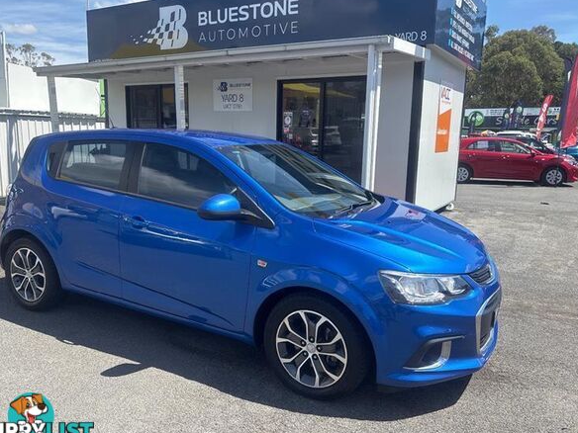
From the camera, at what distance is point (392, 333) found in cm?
283

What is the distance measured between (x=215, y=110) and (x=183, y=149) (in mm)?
6667

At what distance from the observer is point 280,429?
2.84 meters

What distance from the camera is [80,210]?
3.98 m

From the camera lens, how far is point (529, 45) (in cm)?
4520

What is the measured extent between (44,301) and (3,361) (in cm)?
84

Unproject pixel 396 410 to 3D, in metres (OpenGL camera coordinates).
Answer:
(0.66, -1.19, -3.06)

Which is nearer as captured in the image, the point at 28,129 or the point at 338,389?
the point at 338,389

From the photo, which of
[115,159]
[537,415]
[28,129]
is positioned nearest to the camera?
[537,415]

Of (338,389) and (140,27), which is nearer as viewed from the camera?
(338,389)

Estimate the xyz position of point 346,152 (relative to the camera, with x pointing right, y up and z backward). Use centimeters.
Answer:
(105, 116, -898)

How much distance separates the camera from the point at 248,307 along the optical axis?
3.25 meters

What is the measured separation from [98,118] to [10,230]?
9.10 meters

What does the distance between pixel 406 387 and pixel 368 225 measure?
39.5 inches

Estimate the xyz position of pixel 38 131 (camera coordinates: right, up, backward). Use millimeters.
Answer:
(-5785, 1951, -11311)

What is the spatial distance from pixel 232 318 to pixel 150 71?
8480 millimetres

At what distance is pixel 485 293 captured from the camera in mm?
3071

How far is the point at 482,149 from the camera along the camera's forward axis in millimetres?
16141

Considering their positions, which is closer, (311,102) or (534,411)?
(534,411)

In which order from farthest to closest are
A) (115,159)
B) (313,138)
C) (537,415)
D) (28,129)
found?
(28,129) → (313,138) → (115,159) → (537,415)

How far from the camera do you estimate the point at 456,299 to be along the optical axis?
291 cm

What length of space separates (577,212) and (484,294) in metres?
9.01

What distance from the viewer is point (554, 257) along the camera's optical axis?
22.5 feet
